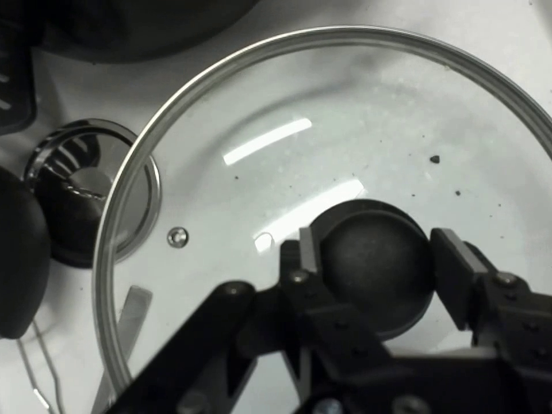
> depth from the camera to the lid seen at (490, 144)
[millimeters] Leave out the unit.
264
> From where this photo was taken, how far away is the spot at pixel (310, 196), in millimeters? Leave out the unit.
279
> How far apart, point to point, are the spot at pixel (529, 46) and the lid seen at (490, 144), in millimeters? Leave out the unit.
68
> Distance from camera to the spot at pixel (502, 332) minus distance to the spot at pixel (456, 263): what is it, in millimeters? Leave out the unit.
-46
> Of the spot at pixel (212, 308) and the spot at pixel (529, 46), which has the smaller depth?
spot at pixel (212, 308)
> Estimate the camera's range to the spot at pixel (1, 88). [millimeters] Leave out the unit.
271
